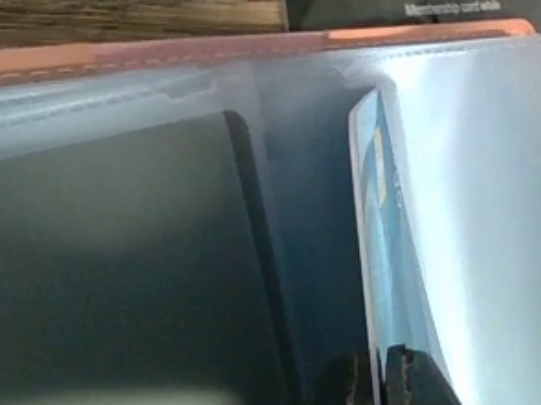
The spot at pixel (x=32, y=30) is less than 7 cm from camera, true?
nope
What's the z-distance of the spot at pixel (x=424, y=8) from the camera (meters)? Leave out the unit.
0.133
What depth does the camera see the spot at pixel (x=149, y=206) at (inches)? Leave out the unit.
4.0
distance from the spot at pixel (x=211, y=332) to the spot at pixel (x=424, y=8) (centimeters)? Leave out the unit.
7.2
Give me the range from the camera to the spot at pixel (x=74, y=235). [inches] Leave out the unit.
3.8
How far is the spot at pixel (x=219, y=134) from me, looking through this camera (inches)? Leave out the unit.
4.2
